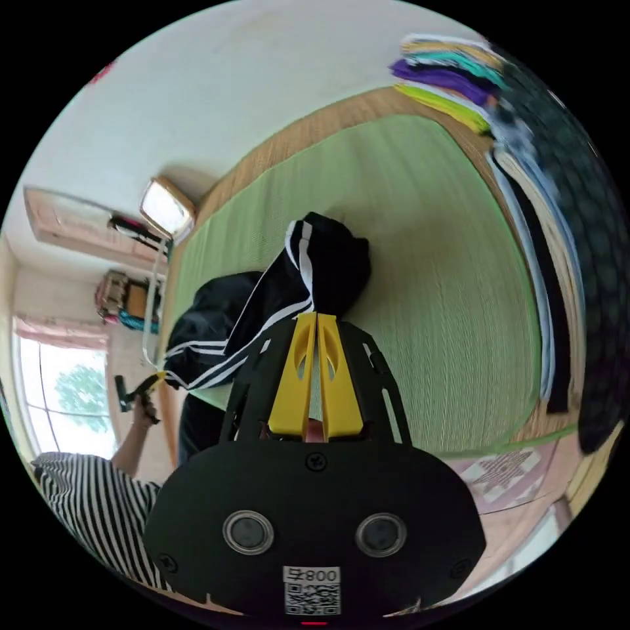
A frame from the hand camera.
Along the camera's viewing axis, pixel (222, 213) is 0.507 meters out.
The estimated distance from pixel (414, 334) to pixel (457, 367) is 0.061 meters.
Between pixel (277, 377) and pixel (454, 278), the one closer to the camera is pixel (277, 377).
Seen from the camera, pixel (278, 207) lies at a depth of 0.353 meters.
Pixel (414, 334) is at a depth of 0.191 meters.
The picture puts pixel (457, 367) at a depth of 0.160 meters.
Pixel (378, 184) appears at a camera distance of 0.235 meters.
